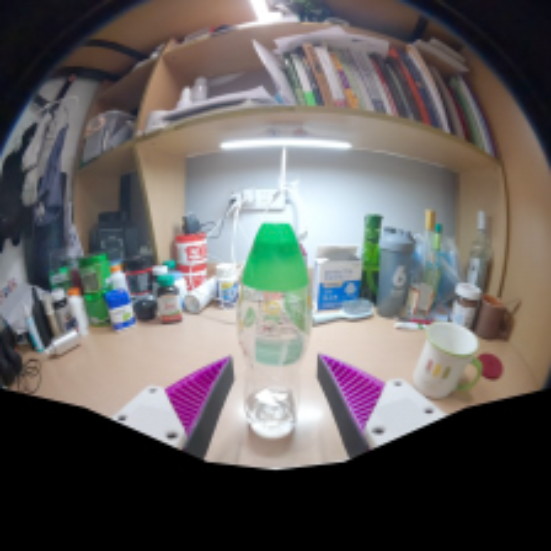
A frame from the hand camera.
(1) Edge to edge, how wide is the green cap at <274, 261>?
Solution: Somewhere near 0.039 m.
